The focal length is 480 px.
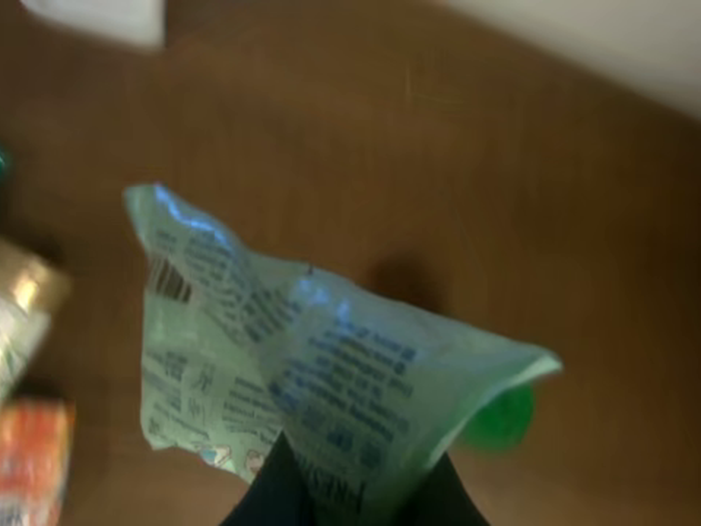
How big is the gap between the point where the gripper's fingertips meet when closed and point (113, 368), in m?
0.272

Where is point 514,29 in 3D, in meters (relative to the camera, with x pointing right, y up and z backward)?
(0.159, 0.225, -0.454)

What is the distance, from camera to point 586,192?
18.28 inches

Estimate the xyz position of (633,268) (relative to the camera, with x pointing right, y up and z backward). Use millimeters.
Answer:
(285, -5, -474)

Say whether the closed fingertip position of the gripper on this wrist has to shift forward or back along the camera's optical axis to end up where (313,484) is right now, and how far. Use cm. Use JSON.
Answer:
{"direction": "back", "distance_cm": 3.1}

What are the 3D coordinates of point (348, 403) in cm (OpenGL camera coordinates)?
(0.0, -2.2, -7.4)

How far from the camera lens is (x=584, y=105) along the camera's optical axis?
0.476m

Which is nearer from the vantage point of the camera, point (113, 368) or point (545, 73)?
point (113, 368)

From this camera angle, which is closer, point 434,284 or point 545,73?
point 434,284

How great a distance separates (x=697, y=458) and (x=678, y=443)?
0.030 meters

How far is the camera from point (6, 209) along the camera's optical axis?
303mm

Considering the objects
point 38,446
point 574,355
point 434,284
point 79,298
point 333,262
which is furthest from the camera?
point 574,355

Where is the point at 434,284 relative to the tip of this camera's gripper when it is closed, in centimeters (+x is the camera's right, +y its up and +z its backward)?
(7.1, 1.7, -30.4)

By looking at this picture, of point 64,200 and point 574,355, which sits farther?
point 574,355

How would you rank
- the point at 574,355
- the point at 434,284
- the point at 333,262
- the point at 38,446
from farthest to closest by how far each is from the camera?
the point at 574,355
the point at 434,284
the point at 333,262
the point at 38,446

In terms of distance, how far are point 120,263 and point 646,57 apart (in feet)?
1.682

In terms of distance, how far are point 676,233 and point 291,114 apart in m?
0.423

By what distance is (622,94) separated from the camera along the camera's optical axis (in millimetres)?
495

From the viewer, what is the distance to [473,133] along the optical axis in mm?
428

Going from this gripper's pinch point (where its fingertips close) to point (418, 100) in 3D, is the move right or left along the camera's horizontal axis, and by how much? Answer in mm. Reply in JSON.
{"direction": "right", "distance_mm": 59}

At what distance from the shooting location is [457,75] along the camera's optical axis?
16.88 inches

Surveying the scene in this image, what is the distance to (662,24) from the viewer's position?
0.419 metres

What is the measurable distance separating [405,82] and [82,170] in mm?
264

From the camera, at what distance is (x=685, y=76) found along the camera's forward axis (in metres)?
0.479

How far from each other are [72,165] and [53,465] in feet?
0.622

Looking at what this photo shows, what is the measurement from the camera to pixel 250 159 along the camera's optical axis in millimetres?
358
